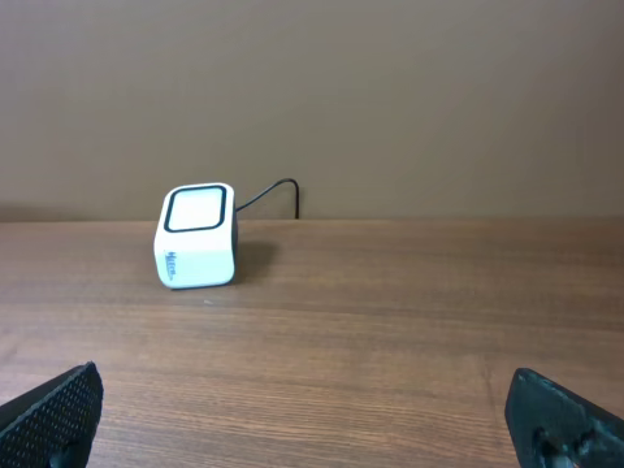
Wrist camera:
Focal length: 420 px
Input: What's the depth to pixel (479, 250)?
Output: 20.6 inches
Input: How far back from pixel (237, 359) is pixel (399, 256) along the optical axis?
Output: 5.9 inches
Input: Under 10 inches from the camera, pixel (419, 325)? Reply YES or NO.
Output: NO
